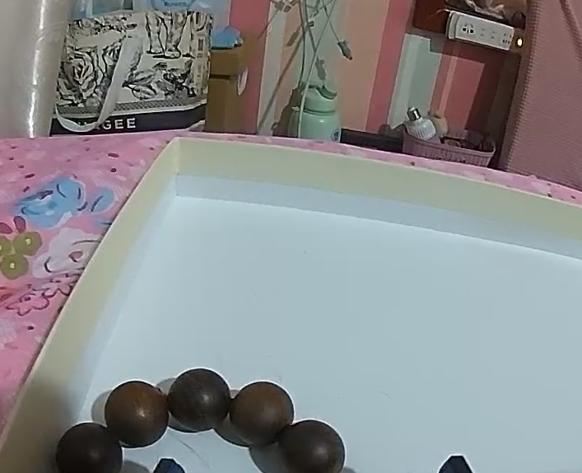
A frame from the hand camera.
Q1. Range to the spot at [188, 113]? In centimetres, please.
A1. 70.2

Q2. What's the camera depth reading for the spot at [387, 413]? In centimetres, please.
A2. 16.1

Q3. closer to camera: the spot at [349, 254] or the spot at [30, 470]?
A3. spot at [30, 470]

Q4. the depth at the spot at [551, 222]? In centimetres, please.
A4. 25.8

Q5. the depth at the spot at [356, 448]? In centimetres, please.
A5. 14.8

